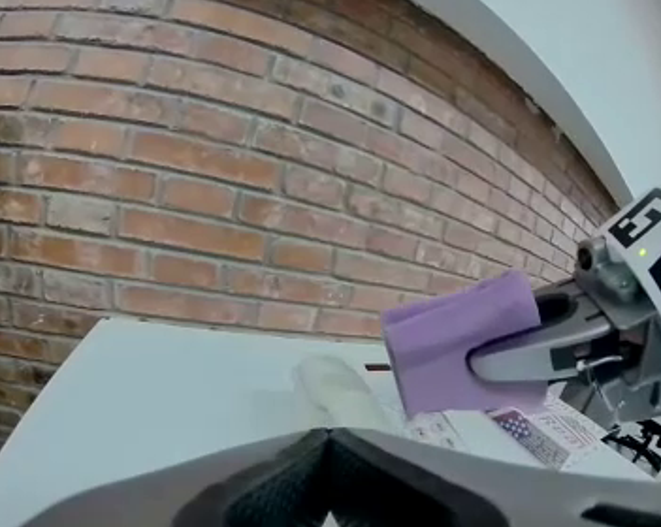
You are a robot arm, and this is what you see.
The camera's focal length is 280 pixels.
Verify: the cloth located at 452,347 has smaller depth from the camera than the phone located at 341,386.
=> Yep
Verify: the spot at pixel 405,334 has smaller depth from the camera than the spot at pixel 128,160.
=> Yep
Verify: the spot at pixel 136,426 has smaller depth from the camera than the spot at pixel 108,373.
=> Yep
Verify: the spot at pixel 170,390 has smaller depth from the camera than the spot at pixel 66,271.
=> Yep
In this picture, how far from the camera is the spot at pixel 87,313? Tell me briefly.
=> Around 14.7 inches.
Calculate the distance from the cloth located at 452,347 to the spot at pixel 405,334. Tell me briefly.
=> It's about 1.5 inches.
